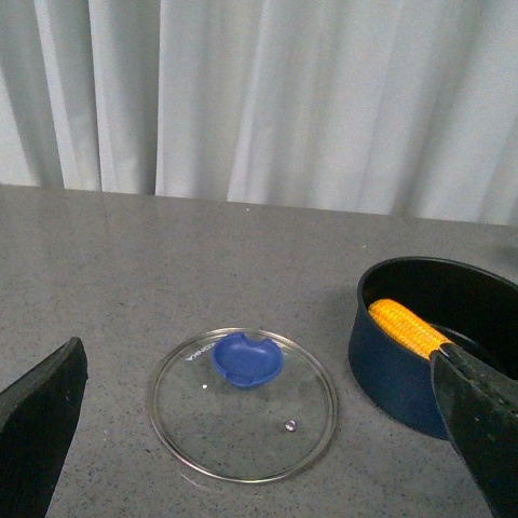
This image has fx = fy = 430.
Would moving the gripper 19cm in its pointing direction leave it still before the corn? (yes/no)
yes

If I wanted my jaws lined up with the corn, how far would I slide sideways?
It's 16.4cm right.

